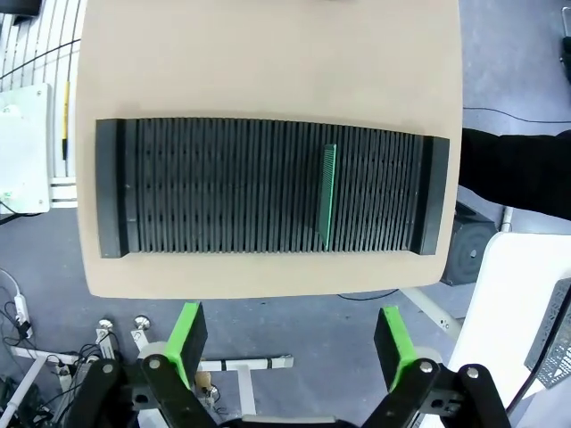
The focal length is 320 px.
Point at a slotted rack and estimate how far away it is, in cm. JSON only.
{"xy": [268, 201], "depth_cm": 42.0}
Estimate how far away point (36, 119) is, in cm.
44.2
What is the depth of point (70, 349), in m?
1.356
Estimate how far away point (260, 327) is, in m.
1.498
